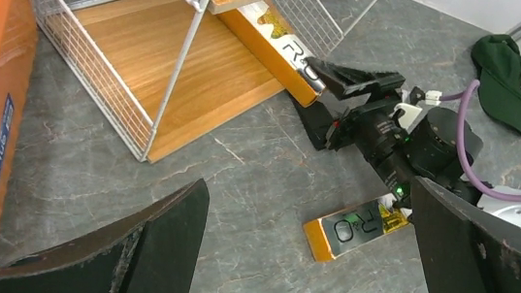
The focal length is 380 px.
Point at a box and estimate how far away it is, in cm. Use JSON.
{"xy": [256, 23], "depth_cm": 48.4}
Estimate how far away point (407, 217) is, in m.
0.50
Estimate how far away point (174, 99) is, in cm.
42.9
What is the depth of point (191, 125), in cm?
42.6
